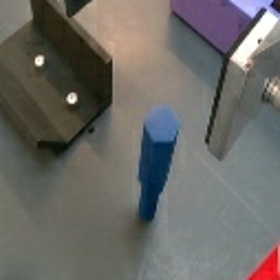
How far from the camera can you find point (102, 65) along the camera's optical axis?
305mm

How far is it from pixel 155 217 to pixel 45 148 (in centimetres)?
11.2

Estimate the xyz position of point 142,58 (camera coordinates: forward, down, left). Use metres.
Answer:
(0.369, -0.066, -0.002)

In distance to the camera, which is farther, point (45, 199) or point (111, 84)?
point (111, 84)

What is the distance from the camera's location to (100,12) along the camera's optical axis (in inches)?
15.49

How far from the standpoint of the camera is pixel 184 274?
0.915ft

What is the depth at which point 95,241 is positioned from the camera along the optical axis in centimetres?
28.5

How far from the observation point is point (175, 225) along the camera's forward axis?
0.968 feet

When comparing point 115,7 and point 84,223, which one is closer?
point 84,223

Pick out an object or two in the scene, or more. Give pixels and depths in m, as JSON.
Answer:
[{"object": "fixture", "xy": [42, 65], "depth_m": 0.341}]

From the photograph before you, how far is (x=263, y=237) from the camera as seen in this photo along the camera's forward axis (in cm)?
29.7

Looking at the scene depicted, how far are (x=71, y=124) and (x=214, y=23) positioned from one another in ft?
0.554

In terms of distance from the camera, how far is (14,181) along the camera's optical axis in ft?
0.987

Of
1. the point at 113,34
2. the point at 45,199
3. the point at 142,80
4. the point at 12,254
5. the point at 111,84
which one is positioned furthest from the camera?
the point at 113,34

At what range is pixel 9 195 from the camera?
29.5 centimetres

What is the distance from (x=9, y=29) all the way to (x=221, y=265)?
284 mm

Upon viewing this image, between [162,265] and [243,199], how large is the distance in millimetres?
88

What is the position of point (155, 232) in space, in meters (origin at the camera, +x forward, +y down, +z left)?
(0.291, 0.058, -0.013)
